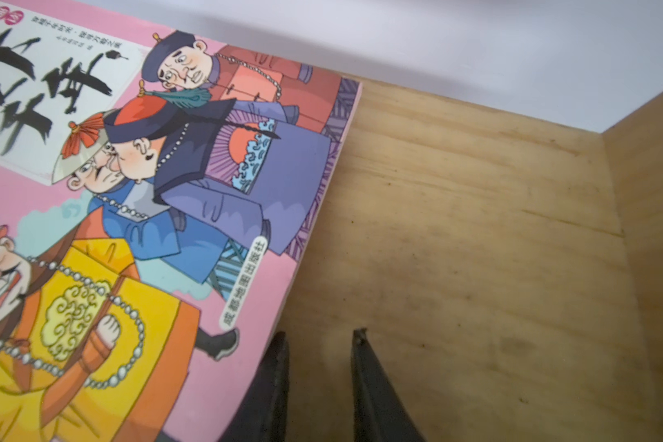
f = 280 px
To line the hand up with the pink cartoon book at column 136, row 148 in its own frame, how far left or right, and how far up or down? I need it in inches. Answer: 3 in left and 2 in up
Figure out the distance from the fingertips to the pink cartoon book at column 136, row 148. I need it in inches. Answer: 4 in
